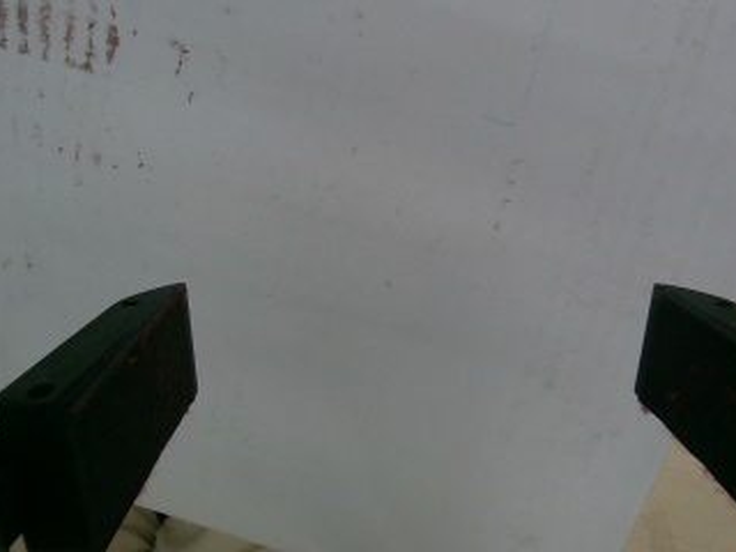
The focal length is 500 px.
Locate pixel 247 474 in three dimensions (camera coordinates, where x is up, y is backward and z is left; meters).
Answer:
(-0.102, -0.256, 0.062)

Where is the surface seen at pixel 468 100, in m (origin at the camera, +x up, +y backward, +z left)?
(0.072, -0.206, -0.041)

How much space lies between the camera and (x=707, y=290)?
21.0cm

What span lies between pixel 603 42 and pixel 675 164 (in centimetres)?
5.6

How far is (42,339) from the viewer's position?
25.7cm

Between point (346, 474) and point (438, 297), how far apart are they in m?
0.102

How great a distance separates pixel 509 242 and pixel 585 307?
1.72 inches

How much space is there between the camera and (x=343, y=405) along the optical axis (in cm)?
24.1

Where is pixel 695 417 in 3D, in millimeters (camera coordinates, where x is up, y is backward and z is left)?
(-23, -81, -54)

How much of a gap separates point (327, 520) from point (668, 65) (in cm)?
25.6

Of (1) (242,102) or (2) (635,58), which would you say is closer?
(2) (635,58)

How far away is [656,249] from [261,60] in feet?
0.607

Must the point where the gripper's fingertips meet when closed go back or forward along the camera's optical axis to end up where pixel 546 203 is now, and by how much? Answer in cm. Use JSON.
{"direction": "forward", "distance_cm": 9.7}

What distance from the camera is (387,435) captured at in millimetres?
241

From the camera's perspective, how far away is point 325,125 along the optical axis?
21.6cm

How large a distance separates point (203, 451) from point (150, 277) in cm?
9.4

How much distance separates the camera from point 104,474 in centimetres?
6.5

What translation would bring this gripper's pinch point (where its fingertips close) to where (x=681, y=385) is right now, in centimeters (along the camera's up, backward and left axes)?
(-1.2, 2.9, -4.4)

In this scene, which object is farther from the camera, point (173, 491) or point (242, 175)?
point (173, 491)

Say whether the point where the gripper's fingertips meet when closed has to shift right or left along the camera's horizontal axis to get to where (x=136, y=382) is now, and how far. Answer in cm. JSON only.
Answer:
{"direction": "left", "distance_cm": 4.3}

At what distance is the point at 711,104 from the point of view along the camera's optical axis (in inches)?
7.65

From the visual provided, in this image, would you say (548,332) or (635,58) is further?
(548,332)

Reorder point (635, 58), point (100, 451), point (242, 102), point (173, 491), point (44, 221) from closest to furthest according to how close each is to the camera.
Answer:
point (100, 451) → point (635, 58) → point (242, 102) → point (44, 221) → point (173, 491)

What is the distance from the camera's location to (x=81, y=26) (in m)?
0.219

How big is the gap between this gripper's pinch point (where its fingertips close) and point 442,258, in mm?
111

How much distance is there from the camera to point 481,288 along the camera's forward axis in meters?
0.220

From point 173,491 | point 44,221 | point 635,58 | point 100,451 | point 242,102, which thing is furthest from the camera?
point 173,491
